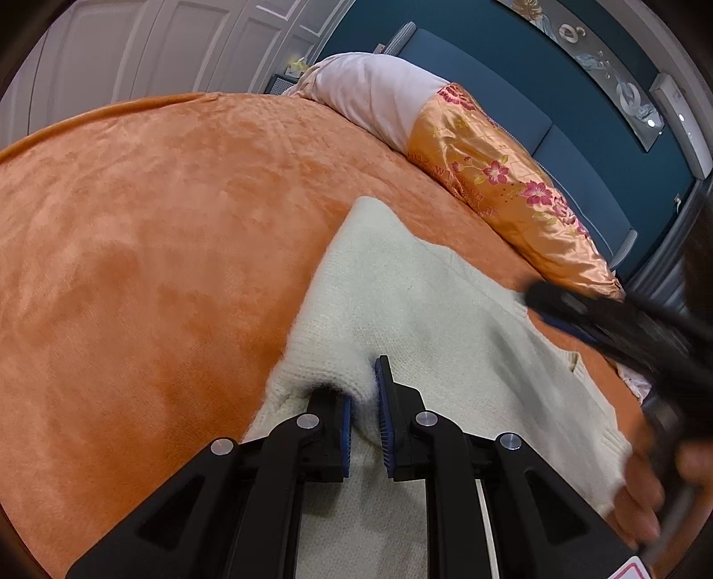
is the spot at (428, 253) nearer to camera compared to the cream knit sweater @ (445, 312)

No.

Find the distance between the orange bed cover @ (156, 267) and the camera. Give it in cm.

9.5 cm.

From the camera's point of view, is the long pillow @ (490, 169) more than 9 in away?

Yes.

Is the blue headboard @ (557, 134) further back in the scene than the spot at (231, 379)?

Yes.

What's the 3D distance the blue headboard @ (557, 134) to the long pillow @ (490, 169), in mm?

1123 mm.

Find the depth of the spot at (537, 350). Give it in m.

0.223 m.

